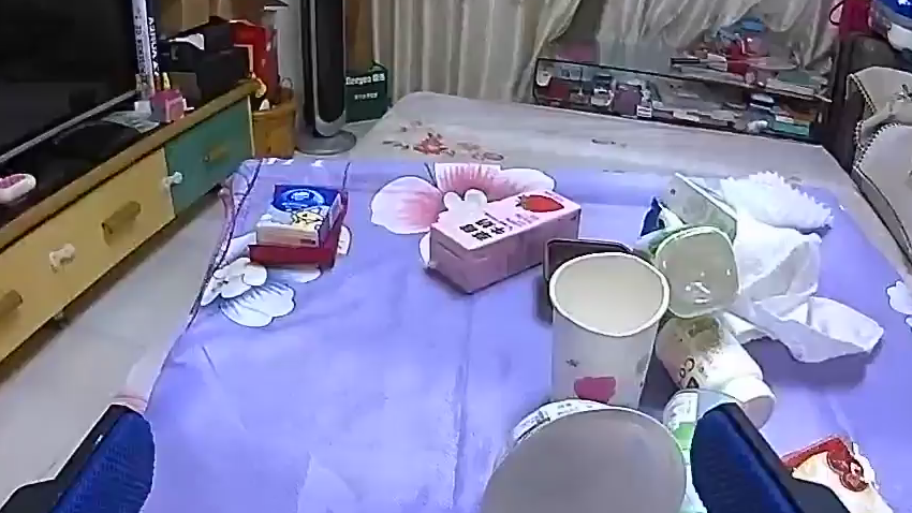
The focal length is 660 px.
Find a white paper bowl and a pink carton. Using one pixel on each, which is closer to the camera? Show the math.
White paper bowl: at (582, 498), depth: about 27.9 cm
Pink carton: at (474, 250), depth: about 48.2 cm
Depths: 27.9 < 48.2
Closer to the camera: white paper bowl
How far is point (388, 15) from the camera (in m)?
3.027
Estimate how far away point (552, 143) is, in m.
2.303
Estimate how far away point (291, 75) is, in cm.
266.5
